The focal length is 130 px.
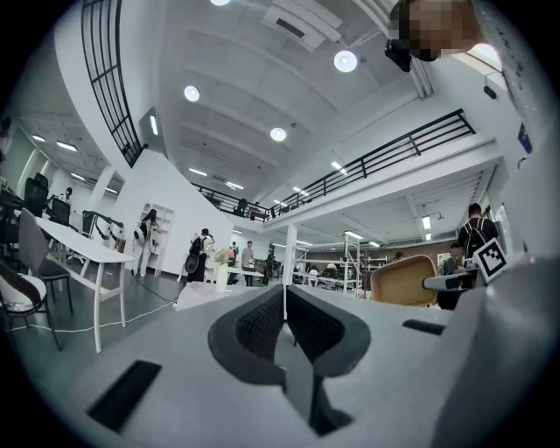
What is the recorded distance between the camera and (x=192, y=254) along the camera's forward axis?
2.607 metres

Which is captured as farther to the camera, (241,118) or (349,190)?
(241,118)

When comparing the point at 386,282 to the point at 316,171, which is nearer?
the point at 386,282

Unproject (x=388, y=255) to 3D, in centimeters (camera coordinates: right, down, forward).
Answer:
(532.6, 175.5, 546.0)

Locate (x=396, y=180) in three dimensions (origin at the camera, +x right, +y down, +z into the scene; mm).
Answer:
(2176, -765, 1974)

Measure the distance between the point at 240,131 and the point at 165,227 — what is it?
15.488 feet

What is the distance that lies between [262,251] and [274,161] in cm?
467.2

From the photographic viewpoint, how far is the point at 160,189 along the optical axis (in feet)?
9.810

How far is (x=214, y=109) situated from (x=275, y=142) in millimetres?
2869

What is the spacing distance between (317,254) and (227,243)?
5440mm

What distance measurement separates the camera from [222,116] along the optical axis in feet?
13.892

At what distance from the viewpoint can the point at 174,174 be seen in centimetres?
329.4

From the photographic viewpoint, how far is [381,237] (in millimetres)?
5179

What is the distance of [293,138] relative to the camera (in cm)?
515.4

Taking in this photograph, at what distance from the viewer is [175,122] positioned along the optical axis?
3885mm

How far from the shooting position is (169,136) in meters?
4.049
